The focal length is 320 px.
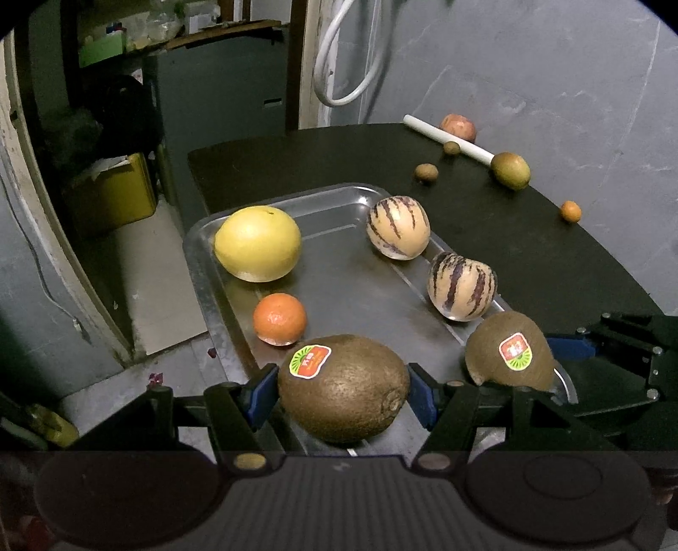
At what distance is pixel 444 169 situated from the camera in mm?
412

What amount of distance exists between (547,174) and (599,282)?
0.693 feet

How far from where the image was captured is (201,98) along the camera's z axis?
30.88 inches

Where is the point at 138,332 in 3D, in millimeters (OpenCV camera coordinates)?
(-743, 142, 969)

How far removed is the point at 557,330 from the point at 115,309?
113.4 centimetres

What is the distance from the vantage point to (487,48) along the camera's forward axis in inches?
14.93

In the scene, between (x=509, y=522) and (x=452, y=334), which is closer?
(x=509, y=522)

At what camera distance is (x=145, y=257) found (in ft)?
3.952

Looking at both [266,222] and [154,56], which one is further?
[154,56]

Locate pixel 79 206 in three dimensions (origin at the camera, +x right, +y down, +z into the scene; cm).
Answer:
(-124.6, -41.1, 106.0)

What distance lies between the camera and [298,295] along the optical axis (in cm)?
23.4

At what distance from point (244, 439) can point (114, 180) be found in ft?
5.151

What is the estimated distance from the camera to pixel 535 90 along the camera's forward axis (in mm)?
352

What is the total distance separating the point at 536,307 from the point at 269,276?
0.236 meters

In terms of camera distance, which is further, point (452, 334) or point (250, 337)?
point (452, 334)

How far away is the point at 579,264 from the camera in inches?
12.32

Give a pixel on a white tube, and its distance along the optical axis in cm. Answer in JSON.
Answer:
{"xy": [448, 139], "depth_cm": 46.7}

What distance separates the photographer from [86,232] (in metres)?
1.177
